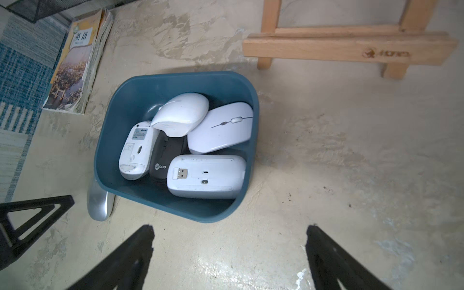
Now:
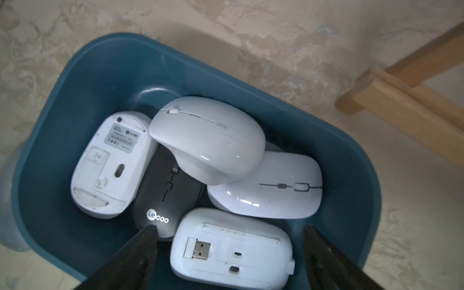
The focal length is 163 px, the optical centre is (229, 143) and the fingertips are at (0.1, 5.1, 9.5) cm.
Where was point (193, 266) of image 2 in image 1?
[179, 183]
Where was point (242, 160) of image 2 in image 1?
[192, 113]
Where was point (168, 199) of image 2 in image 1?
[164, 155]
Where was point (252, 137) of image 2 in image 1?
[195, 100]
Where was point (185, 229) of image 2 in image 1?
[172, 164]
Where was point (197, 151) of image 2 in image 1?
[167, 118]
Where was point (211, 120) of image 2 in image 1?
[173, 101]
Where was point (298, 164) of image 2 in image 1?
[233, 108]
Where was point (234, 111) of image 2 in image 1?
[186, 93]
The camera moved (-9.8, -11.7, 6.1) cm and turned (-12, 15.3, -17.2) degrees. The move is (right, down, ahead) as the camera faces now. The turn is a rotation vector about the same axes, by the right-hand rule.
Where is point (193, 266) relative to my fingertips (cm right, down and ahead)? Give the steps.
Match in image 1: (179, 183)
Lens distortion: small
Corrected for the turn = (179, 183) rotated by (12, -15.3, 17.2) degrees = (122, 126)
Disparity in y = 126 − 266 = -140 px
Pixels from centre = 126 − 143 = -17 px
Depth = (focal length × move down − pixels from centre × move ahead) / disparity = (163 × (-11.7) − (-17) × 6.1) / (-140) = (-1907.1 − (-103.7)) / (-140) = -1803.4 / (-140) = 12.9 cm
Right of the camera ≈ -2.8 cm
Down from the camera ≈ 9.1 cm
From the fingertips = (right, down, depth) − fingertips = (-2.8, 9.1, 12.9) − (0.1, 5.1, 9.5) = (-2.9, 4.0, 3.4) cm
Is that point where the fingertips would close? no
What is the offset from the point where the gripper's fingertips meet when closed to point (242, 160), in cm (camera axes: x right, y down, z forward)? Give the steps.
Match in image 1: (192, 113)
Lens distortion: small
Corrected for the turn = (192, 113) rotated by (12, -15.3, 17.2) degrees = (156, 52)
Disparity in y = 52 − 160 = -108 px
Pixels from centre = 52 − 143 = -91 px
Depth = (focal length × move down − pixels from centre × move ahead) / disparity = (163 × (-11.7) − (-91) × 6.1) / (-108) = (-1907.1 − (-555.1)) / (-108) = -1352 / (-108) = 12.5 cm
Right of the camera = (x − centre x) × depth / focal length = (242 − 229) × 12.5 / 163 = 1.0 cm
Down from the camera = (y − centre y) × depth / focal length = (160 − 143) × 12.5 / 163 = 1.3 cm
From the fingertips = (right, down, depth) − fingertips = (1.0, 1.3, 12.5) − (0.1, 5.1, 9.5) = (0.9, -3.8, 3.0) cm
Is that point where the fingertips would close? no
